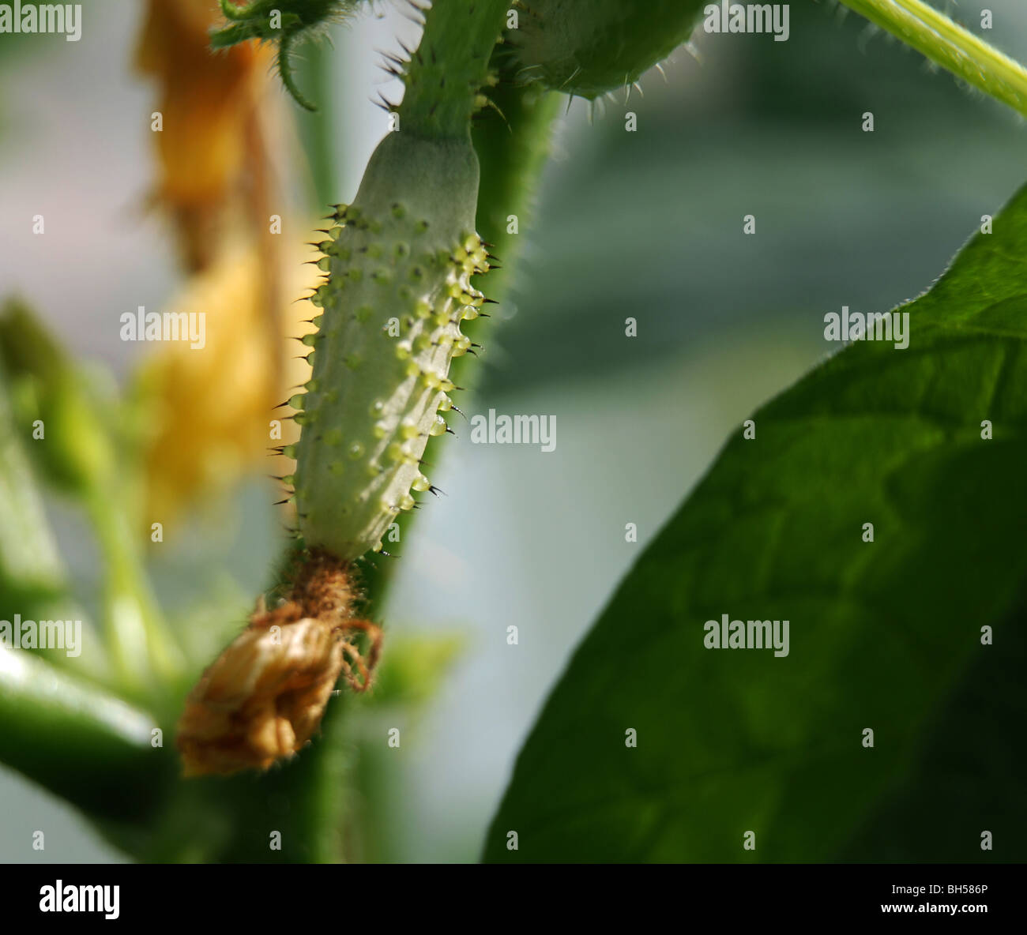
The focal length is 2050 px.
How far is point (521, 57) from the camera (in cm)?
22.3
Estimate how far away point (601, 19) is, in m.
0.219
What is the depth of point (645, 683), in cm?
24.0
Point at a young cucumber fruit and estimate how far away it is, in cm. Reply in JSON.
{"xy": [386, 339], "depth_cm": 21.2}
